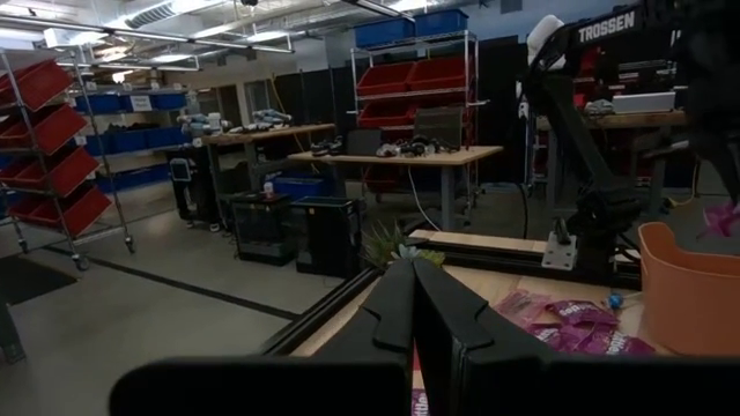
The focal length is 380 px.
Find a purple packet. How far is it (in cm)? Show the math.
Pixel: (576, 312)
Edges: (552, 313), (608, 313)
Span in pixels = 608 - 552 = 56 px
True span ≈ 7.8 cm
Distance = focal length · true span / span in pixels = 380 · 7.8 / 56 = 52.9 cm
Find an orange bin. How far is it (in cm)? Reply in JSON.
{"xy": [689, 279], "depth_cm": 40.3}
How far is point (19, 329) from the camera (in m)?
2.297
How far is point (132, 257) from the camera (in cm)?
340.0
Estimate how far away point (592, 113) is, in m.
2.356
